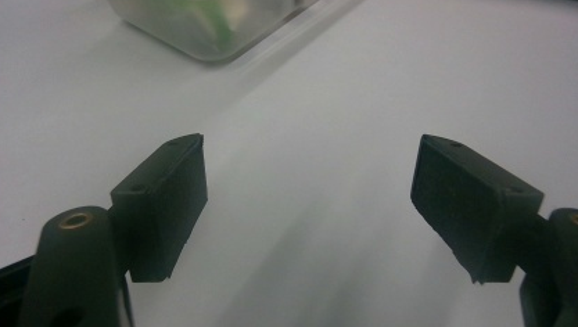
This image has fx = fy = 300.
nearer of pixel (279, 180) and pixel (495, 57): pixel (279, 180)
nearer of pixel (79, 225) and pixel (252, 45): pixel (79, 225)
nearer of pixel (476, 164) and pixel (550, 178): pixel (476, 164)
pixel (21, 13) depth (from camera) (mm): 266
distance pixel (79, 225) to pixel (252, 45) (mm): 187
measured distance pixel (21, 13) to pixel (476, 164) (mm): 370
